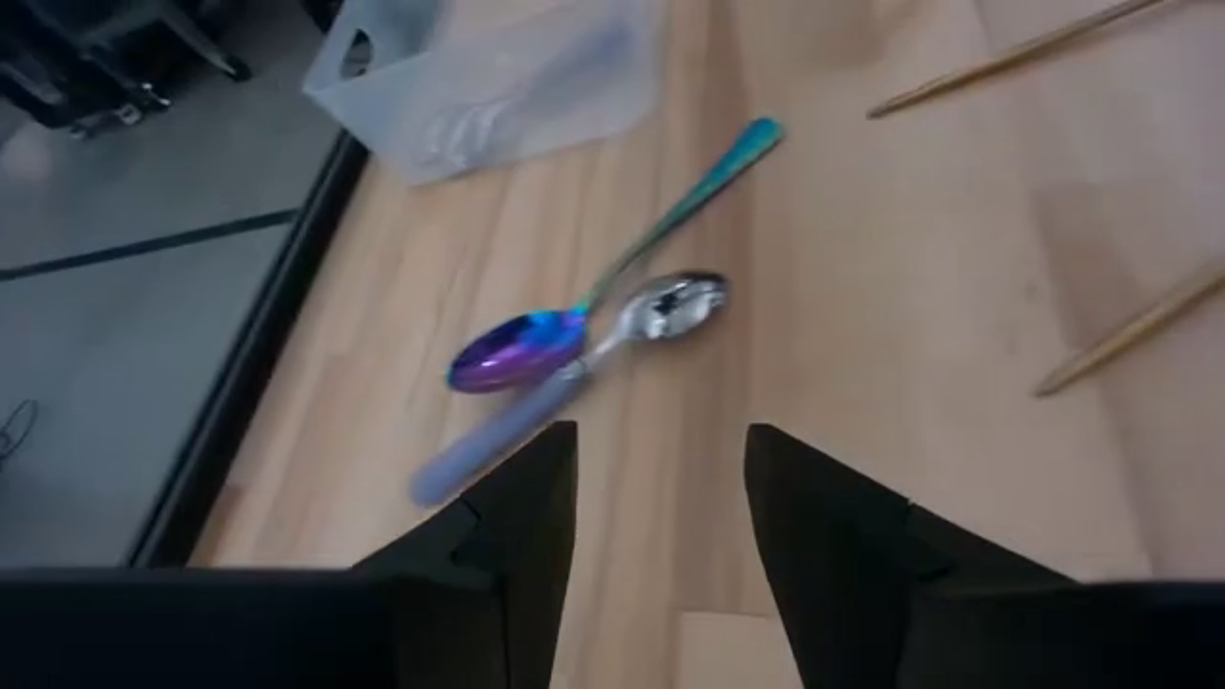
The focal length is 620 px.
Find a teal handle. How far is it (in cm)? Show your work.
Position in the image: (758, 136)
Endpoints: (588, 309), (776, 120)
Span in the image = sqrt((776 - 588)^2 + (309 - 120)^2) = 267 px
Real span ≈ 13.5 cm
Distance = focal length * real span / span in the image = 620 * 13.5 / 267 = 31.3 cm
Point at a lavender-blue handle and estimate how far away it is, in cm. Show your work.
Position in the image: (490, 439)
Endpoints: (412, 499), (578, 373)
Span in the image = sqrt((578 - 412)^2 + (499 - 373)^2) = 208 px
Real span ≈ 9.2 cm
Distance = focal length * real span / span in the image = 620 * 9.2 / 208 = 27.4 cm
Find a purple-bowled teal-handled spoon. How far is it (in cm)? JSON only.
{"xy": [533, 343], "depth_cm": 27.3}
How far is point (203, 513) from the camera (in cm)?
31.4
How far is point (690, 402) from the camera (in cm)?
25.1
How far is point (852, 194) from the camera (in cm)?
27.6
